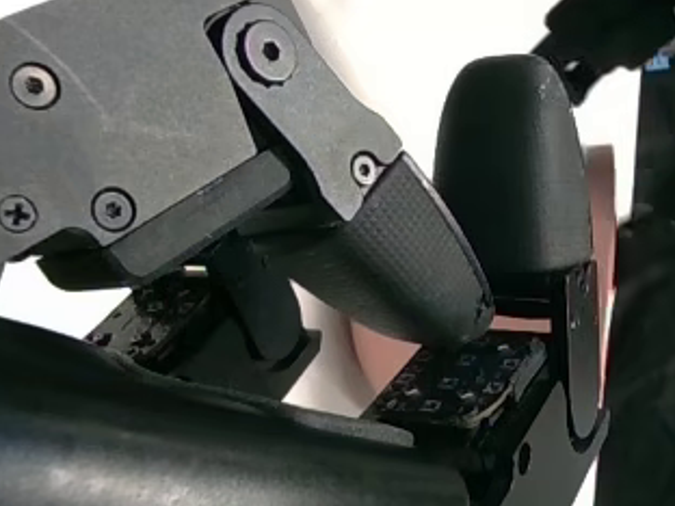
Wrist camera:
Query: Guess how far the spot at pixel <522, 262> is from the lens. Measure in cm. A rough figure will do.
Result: 12 cm from the camera.
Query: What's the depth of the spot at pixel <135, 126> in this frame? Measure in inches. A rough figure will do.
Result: 3 in or so.
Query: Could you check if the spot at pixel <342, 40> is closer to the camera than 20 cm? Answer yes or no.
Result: no
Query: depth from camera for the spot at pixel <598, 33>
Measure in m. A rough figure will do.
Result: Looks like 0.27 m.
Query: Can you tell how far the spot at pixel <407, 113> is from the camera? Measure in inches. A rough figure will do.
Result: That's 16 in.
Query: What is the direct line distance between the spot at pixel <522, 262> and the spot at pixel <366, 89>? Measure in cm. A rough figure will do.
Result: That's roughly 26 cm.
